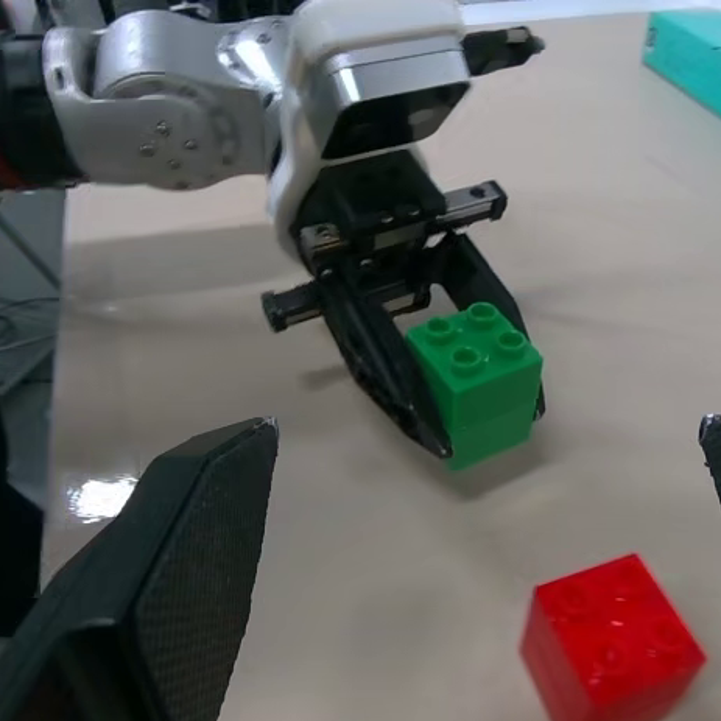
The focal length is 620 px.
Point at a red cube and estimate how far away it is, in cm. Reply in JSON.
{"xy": [614, 647], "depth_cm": 14.4}
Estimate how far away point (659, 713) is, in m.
0.156
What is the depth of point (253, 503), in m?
0.089
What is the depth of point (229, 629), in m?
0.077
